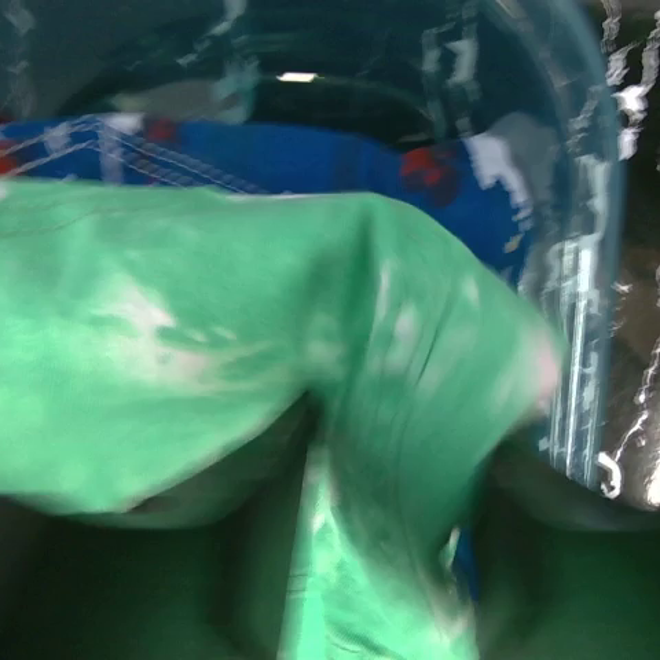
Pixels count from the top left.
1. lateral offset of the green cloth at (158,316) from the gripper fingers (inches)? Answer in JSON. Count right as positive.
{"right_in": -2.2}
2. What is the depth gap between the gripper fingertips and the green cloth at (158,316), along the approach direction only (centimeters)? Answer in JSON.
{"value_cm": 0.6}
